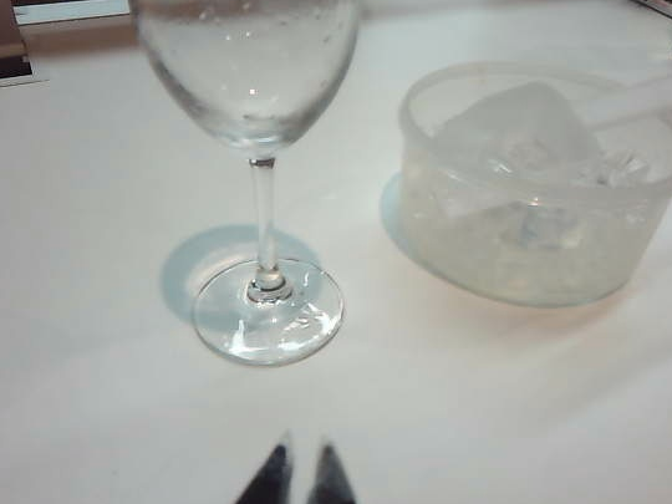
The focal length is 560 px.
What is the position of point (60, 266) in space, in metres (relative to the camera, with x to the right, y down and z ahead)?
(-0.145, 0.008, 0.306)

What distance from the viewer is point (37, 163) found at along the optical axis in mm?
383

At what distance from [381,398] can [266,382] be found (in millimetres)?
51

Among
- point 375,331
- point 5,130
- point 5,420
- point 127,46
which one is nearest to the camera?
point 5,420

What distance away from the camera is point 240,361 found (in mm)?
259

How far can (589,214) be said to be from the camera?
0.834 feet

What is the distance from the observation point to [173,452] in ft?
0.738

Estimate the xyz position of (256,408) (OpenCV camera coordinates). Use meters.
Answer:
(-0.033, 0.066, 0.241)

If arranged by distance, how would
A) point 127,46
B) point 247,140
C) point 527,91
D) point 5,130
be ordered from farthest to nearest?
point 127,46, point 5,130, point 527,91, point 247,140

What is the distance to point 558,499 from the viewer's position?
0.698 ft

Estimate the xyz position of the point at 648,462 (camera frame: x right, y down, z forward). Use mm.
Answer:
(126, 85, 225)

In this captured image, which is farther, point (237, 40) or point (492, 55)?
point (492, 55)

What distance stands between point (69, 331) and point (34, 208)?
0.364 ft

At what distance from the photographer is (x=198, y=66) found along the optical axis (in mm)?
185

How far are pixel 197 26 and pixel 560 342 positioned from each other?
21.4 centimetres

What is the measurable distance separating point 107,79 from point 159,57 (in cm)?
34.1

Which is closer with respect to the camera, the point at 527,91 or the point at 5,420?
the point at 5,420

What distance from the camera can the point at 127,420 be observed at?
0.236m

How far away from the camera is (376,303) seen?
0.291 m

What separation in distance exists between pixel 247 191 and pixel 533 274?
18.6 centimetres

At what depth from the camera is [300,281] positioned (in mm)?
295

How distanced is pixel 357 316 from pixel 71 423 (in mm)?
132

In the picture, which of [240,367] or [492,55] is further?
[492,55]
